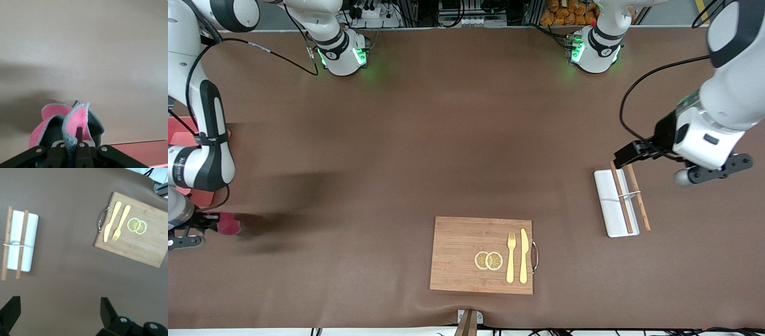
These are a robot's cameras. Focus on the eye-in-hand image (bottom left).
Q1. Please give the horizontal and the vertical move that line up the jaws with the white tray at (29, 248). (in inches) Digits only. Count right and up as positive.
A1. [-6.1, 1.9]

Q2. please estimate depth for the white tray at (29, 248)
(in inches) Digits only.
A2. 22.0

